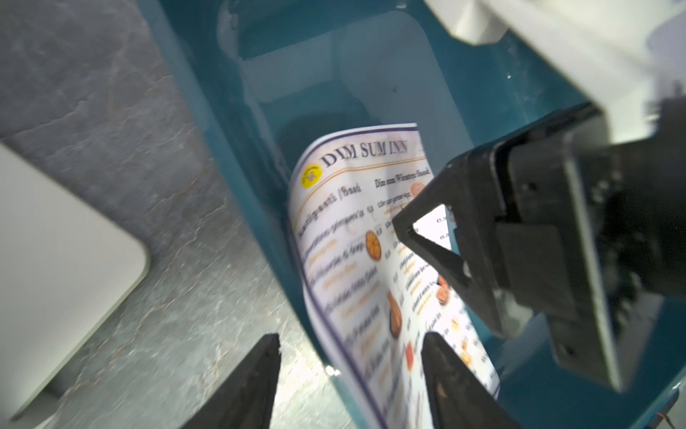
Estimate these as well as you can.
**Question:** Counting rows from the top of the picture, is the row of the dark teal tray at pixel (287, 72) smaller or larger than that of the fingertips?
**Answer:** smaller

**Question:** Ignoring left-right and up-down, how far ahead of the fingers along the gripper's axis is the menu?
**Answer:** approx. 2.8cm

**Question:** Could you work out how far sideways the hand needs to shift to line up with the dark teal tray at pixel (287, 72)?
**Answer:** 4.1cm left

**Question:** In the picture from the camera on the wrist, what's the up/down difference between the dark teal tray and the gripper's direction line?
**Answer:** 9.3cm up

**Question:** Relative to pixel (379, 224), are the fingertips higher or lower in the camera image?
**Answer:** lower

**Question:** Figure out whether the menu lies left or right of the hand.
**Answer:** right

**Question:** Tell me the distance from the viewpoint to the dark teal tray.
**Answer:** approx. 16.9cm

